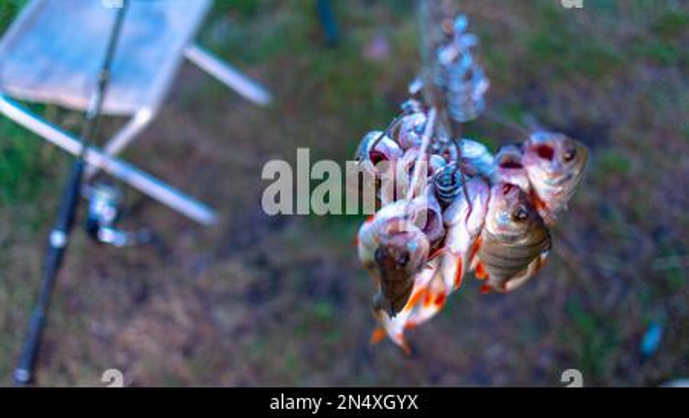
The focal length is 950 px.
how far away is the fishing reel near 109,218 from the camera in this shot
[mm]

~1412 millimetres.

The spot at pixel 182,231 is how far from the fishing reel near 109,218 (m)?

~0.129 metres.

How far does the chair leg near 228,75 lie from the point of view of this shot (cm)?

~160.1 centimetres.

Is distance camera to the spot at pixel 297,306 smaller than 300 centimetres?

Yes.

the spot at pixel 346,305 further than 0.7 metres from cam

Yes.

